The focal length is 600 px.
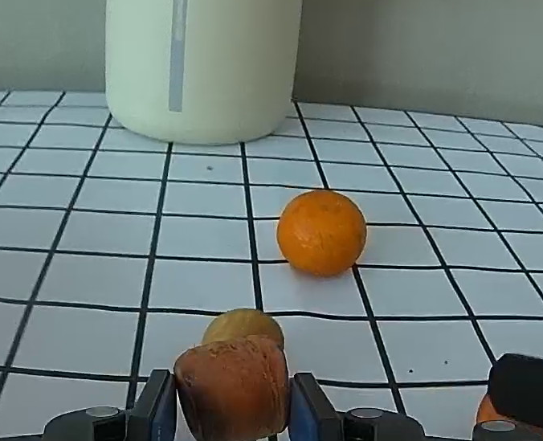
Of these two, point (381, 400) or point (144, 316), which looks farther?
point (144, 316)

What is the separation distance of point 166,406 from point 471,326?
0.167 metres

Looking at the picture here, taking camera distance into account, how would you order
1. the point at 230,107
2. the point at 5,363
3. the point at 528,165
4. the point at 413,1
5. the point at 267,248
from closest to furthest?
the point at 5,363 → the point at 267,248 → the point at 230,107 → the point at 528,165 → the point at 413,1

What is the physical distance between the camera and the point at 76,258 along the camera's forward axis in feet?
0.856

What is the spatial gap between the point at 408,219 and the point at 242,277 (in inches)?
4.41

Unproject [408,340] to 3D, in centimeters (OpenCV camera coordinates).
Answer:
(5.6, 4.8, 23.6)

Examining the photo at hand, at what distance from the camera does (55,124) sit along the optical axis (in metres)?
0.398

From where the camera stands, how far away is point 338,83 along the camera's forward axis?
0.512m

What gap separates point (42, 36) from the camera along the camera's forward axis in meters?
0.471

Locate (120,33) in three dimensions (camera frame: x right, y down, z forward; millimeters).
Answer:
(-95, -120, 361)

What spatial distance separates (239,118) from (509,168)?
197mm

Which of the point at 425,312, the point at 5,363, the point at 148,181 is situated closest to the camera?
the point at 5,363

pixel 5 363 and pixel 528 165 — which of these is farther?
pixel 528 165

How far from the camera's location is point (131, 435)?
0.100m

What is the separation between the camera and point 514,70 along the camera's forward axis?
0.517m

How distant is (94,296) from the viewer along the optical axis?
239mm

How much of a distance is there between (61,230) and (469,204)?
23.4 centimetres

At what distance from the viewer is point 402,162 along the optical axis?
1.301 ft

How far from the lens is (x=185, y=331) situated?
228 millimetres

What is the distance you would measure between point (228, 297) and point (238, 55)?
17.4cm

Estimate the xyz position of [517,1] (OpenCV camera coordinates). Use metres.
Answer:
(0.225, -0.199, 0.487)

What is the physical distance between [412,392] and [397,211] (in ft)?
0.467
